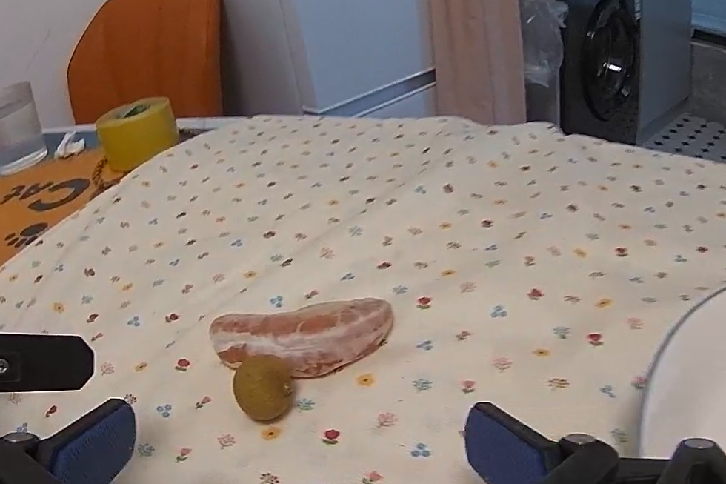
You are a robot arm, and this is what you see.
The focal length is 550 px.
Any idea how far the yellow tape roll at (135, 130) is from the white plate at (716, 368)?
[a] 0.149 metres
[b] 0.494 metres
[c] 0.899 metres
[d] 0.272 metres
[b] 0.494 metres
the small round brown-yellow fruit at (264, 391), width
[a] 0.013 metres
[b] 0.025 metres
[b] 0.025 metres
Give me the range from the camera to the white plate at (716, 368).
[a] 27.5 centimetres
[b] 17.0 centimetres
[b] 17.0 centimetres
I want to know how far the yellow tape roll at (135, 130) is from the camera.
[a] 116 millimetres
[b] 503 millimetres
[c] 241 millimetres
[b] 503 millimetres
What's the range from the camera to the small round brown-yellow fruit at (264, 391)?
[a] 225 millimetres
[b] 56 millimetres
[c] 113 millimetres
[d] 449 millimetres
[a] 225 millimetres
